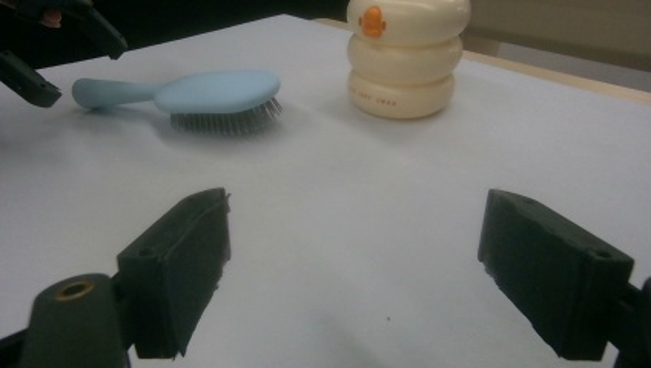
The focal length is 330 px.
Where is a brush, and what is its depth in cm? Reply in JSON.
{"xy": [218, 103], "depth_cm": 28.0}
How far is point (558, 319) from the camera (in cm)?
7.1
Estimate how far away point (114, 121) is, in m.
0.319
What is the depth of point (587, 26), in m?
1.315
